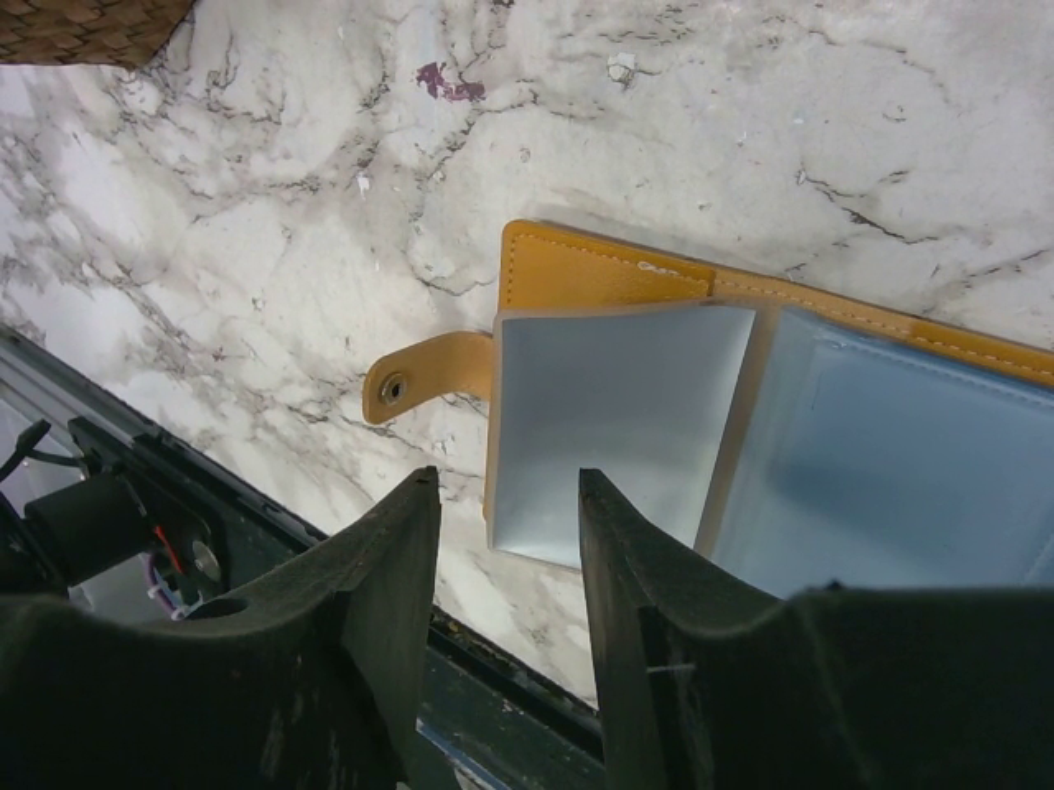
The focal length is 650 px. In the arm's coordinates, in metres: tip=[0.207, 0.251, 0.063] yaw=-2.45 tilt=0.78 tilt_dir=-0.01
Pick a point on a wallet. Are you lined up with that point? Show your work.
Wallet: at (814, 436)
Spot straight below the gripper: (562, 448)
Error right in the picture ≈ 0.054 m
Error up in the picture ≈ 0.011 m
Picture right, in the arm's axes = (cos(yaw), sin(yaw)) = (cos(-2.45), sin(-2.45)) = (-0.770, -0.638)
Picture up, in the arm's axes = (-sin(yaw), cos(yaw)) = (0.638, -0.770)
Move = error right × picture right + error up × picture up = 0.054 × (-0.770, -0.638) + 0.011 × (0.638, -0.770) = (-0.035, -0.043) m
Goal = tip + move = (0.207, 0.251) + (-0.035, -0.043) = (0.172, 0.208) m
Length of the move = √((-0.035)² + (-0.043)²) = 0.055 m
Lined up (within 0.02 m)? 0.055 ≥ 0.02, so no
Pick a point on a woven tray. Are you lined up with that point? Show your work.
Woven tray: at (41, 32)
Spot straight below the gripper: (562, 448)
Error right in the picture ≈ -0.209 m
Error up in the picture ≈ 0.112 m
Picture right, in the arm's axes = (cos(yaw), sin(yaw)) = (cos(-2.45), sin(-2.45)) = (-0.770, -0.638)
Picture up, in the arm's axes = (-sin(yaw), cos(yaw)) = (0.638, -0.770)
Move = error right × picture right + error up × picture up = -0.209 × (-0.770, -0.638) + 0.112 × (0.638, -0.770) = (0.232, 0.047) m
Goal = tip + move = (0.207, 0.251) + (0.232, 0.047) = (0.439, 0.298) m
Length of the move = √(0.232² + 0.047²) = 0.237 m
Lined up (within 0.02 m)? 0.237 ≥ 0.02, so no
